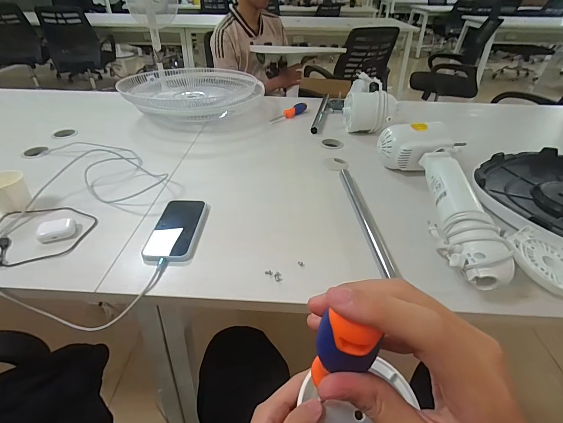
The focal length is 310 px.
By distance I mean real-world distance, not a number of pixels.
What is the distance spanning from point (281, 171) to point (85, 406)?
79.1cm

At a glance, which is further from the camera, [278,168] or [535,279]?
[278,168]

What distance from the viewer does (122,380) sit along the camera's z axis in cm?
115.0

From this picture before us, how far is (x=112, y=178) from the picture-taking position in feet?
2.438

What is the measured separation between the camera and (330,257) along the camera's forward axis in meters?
0.530

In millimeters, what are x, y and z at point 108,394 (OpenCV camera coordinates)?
(-616, 651, 1094)

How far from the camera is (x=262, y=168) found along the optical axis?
3.514 feet

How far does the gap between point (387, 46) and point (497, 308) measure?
7.306 feet

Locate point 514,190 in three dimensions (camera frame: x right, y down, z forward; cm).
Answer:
(51.5, -4.6, 68.0)

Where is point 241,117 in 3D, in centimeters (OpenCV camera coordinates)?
(-14.7, -34.2, 111.8)

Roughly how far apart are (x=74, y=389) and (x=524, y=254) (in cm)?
83.8

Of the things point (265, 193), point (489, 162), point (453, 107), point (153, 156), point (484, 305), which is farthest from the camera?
point (453, 107)

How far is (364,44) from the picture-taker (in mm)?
2123

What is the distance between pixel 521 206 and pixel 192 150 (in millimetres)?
888

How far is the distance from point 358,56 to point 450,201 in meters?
1.957

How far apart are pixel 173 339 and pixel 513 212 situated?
802 mm

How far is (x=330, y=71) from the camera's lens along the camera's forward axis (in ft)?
7.778

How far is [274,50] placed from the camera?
51.90 inches

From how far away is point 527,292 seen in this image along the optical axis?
476 millimetres

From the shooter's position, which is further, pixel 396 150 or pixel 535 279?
pixel 396 150

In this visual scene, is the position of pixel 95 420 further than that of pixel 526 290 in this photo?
Yes

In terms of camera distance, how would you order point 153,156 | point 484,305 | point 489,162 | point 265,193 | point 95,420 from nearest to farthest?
point 484,305 < point 95,420 < point 489,162 < point 153,156 < point 265,193

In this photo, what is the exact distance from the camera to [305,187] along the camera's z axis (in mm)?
1046
